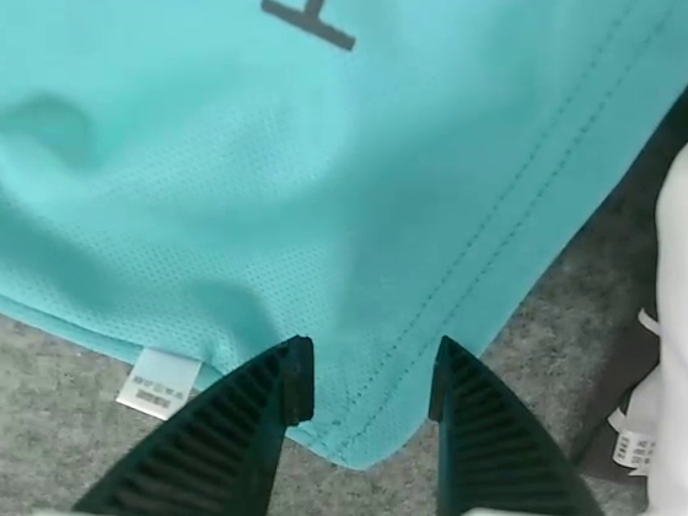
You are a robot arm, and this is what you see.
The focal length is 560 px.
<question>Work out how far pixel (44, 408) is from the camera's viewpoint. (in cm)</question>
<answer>16.3 cm</answer>
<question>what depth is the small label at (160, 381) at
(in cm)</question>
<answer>14.9 cm</answer>
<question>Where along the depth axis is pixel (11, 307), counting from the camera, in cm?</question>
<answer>14.4 cm</answer>
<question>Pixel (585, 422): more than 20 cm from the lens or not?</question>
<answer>No</answer>
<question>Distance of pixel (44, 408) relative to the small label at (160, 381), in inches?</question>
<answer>1.7 in</answer>
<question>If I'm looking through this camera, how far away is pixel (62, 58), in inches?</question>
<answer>4.9 in</answer>
